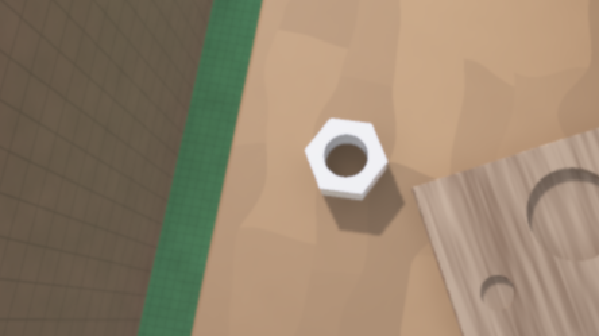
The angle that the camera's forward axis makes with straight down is 14°.
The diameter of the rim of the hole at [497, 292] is 2 cm.
